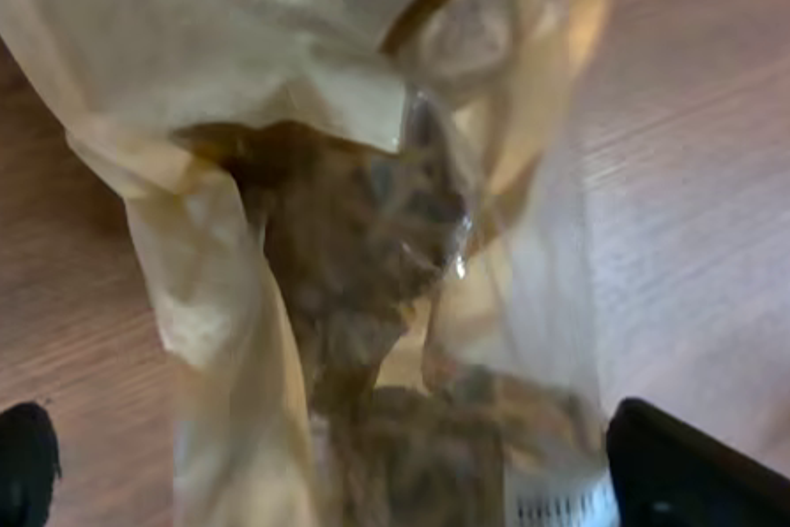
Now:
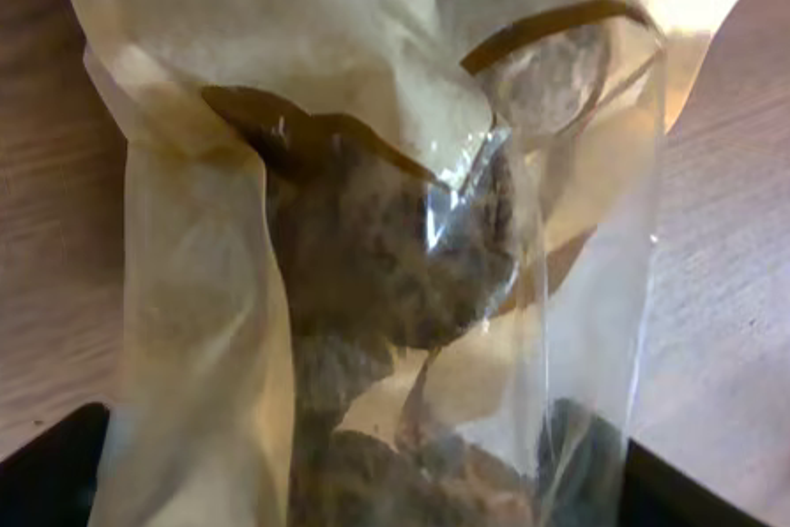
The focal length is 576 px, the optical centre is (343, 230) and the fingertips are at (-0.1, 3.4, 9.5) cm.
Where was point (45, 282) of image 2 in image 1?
[51, 275]
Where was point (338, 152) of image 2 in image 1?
[298, 154]
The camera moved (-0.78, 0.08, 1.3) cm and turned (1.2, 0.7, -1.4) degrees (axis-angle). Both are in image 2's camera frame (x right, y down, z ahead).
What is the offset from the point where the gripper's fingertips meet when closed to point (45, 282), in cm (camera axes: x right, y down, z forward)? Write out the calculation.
Same point in image 1: (51, 275)
Lens distortion: small
Without the rotation = (51, 275) rotated by (-1.2, -0.7, 1.4) degrees = (40, 280)
Disparity in x = 40 - 45 = -5 px, too small to triangulate
Depth by eye ≈ 11.3 cm
Right of the camera = (x - centre x) * depth / focal length = (45 - 343) * 11.3 / 576 = -5.8 cm
Down from the camera = (y - centre y) * depth / focal length = (282 - 230) * 11.3 / 576 = 1.0 cm
From the fingertips = (right, down, depth) - fingertips = (-5.8, 1.0, 11.3) - (-0.1, 3.4, 9.5) = (-5.7, -2.4, 1.8) cm
If I closed now, would that point be between the fingertips? no
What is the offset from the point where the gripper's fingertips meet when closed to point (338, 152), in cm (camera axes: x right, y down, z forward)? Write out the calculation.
Same point in image 1: (298, 154)
Lens distortion: small
Without the rotation = (298, 154) rotated by (-1.2, -0.7, 1.4) degrees = (293, 165)
Disparity in x = 293 - 338 = -45 px
Pixels from centre = 293 - 343 = -50 px
Depth = (focal length * move right - pixels from centre * move ahead) / disparity = (576 * (-0.78) - (-50) * 1.3) / (-45) = (-449.28 - (-65)) / (-45) = -384.28 / (-45) = 8.5 cm
Right of the camera = (x - centre x) * depth / focal length = (338 - 343) * 8.5 / 576 = -0.1 cm
Down from the camera = (y - centre y) * depth / focal length = (152 - 230) * 8.5 / 576 = -1.2 cm
From the fingertips = (right, down, depth) - fingertips = (-0.1, -1.2, 8.5) - (-0.1, 3.4, 9.5) = (0.0, -4.6, -1.0) cm
If I closed now, would that point be between the fingertips? no
